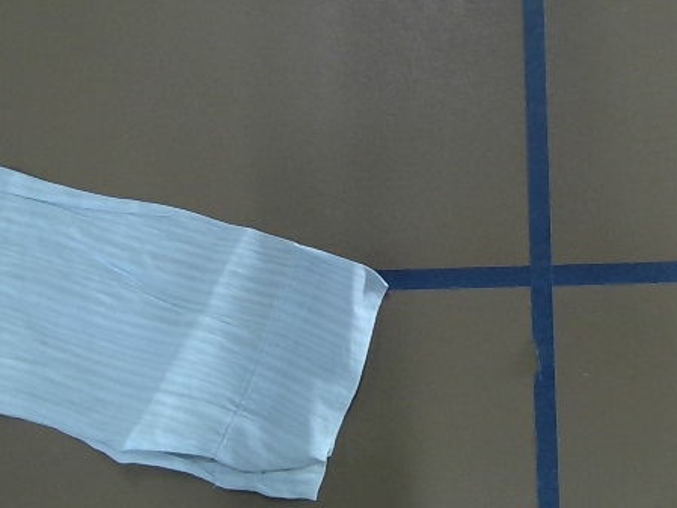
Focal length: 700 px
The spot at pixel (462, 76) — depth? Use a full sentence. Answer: The spot at pixel (462, 76) is at a depth of 34.1 cm.
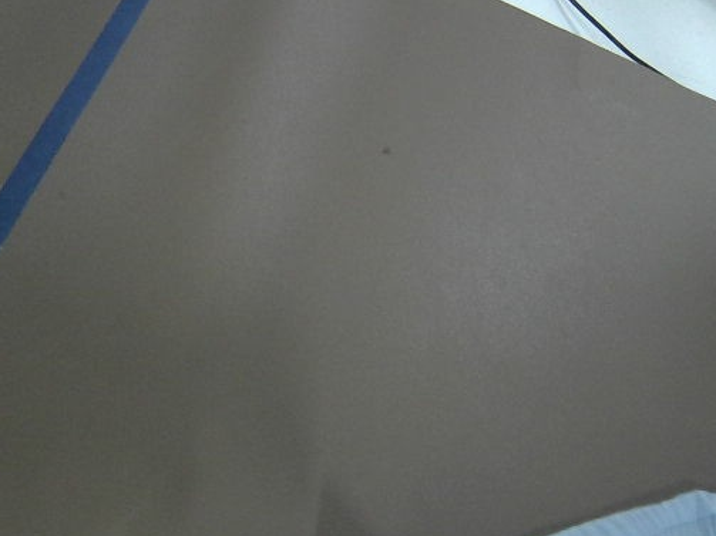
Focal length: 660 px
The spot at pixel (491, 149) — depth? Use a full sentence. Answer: The spot at pixel (491, 149) is at a depth of 30.1 cm.
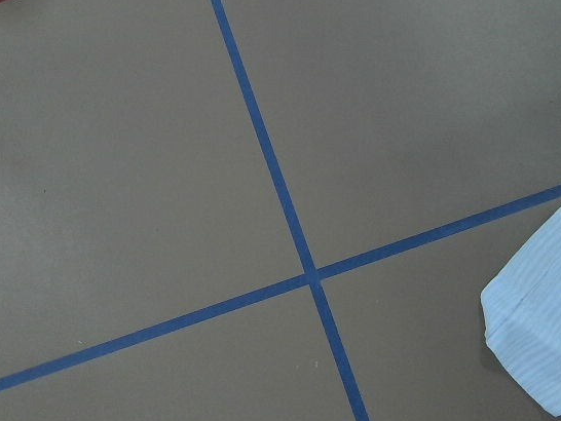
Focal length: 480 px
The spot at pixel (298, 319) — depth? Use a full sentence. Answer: The spot at pixel (298, 319) is at a depth of 39.1 cm.
